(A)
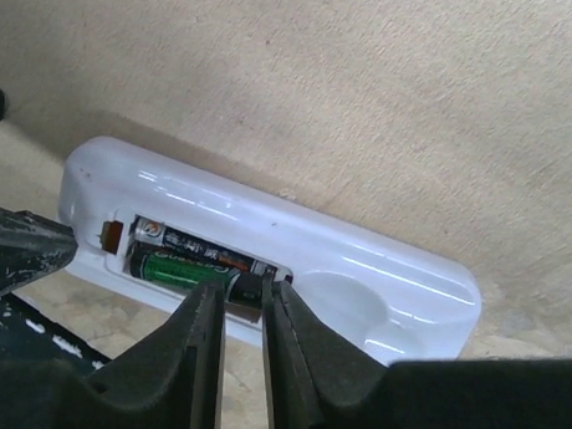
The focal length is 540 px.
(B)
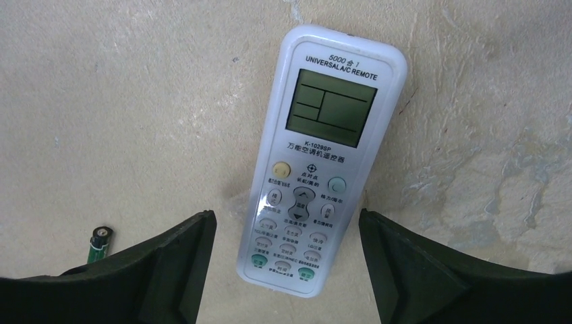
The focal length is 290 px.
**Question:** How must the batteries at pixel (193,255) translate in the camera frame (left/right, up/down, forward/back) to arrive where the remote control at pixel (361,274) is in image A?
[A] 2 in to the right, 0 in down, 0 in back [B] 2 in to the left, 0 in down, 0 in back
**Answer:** [A]

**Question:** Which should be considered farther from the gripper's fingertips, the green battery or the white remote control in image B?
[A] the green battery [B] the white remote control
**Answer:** [A]

